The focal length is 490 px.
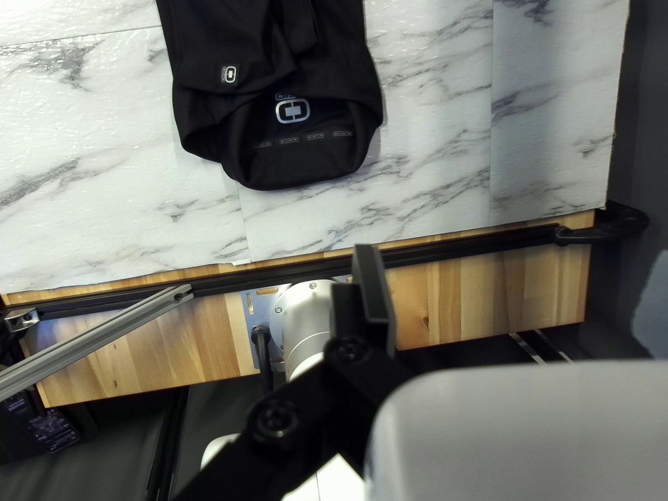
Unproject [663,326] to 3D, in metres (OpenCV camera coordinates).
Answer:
(0.092, 0.021, 0.142)

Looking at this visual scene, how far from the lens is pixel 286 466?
3.56 inches

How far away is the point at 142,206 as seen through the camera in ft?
1.842

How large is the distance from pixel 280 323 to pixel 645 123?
1.666 feet

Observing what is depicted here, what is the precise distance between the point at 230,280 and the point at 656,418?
0.566 m

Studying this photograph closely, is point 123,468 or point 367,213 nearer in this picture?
point 367,213

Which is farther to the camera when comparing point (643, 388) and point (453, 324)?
point (453, 324)

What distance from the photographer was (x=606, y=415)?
2.78 inches

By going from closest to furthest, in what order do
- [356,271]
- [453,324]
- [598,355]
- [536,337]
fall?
[356,271] → [453,324] → [598,355] → [536,337]

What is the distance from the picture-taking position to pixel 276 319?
638mm

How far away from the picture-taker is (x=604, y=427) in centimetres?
6.9

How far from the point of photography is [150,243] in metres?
0.579

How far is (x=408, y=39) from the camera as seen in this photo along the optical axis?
0.537 m

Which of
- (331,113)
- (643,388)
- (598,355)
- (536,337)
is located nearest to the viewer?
(643,388)

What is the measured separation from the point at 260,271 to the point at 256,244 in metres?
0.037

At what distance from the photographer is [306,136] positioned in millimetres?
545

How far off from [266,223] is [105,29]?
0.265 m

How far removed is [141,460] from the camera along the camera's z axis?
100.1cm

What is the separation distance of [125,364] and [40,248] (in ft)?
0.616

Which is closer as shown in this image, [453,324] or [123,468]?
[453,324]

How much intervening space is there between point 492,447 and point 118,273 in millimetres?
594

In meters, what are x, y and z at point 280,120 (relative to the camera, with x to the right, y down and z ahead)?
(-0.059, -0.141, 0.533)

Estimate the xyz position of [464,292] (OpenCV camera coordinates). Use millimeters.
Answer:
(175, 57, 671)
